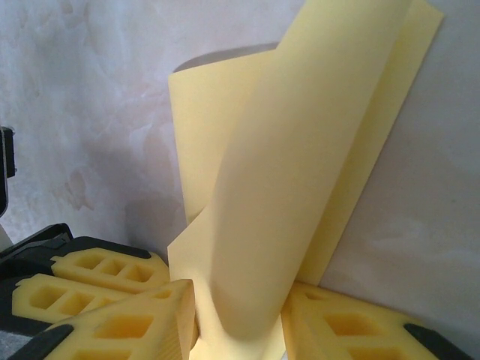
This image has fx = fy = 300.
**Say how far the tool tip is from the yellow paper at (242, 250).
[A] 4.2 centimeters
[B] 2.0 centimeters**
[B]

